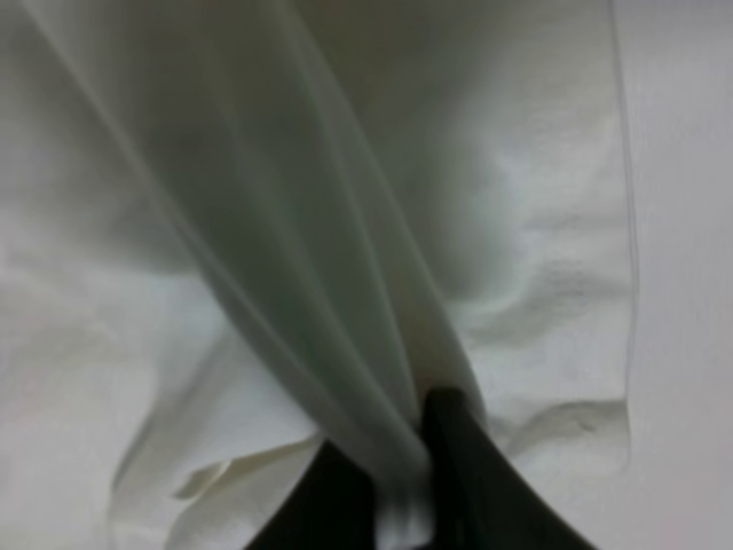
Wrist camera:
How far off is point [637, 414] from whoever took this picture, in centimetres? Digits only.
19.1
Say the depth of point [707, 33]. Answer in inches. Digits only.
5.5
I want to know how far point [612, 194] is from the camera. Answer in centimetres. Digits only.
15.7
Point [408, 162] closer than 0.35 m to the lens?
Yep
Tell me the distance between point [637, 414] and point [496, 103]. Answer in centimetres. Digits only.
9.8
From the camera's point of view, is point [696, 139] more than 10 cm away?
Yep
